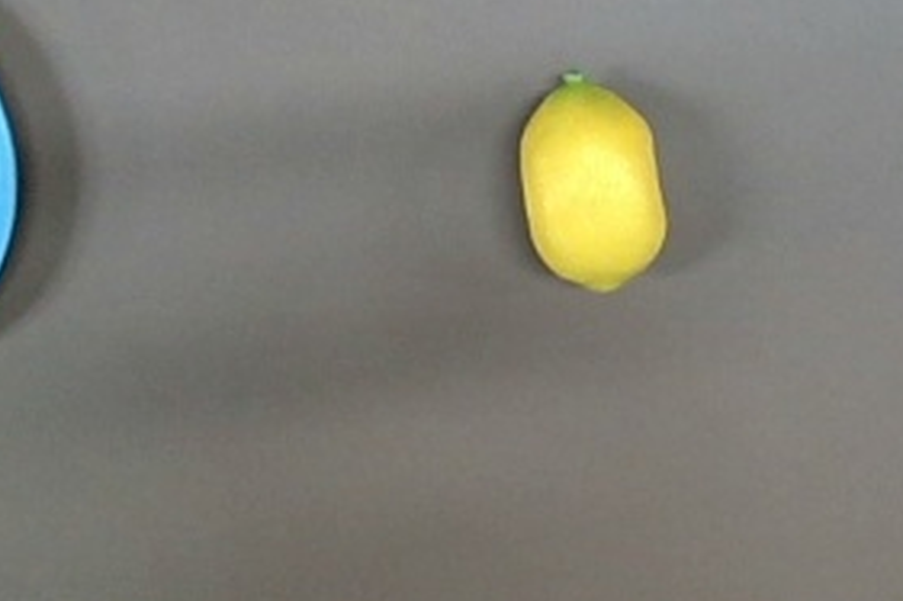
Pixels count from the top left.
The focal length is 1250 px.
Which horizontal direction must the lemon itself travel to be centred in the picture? left
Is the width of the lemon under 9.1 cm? yes
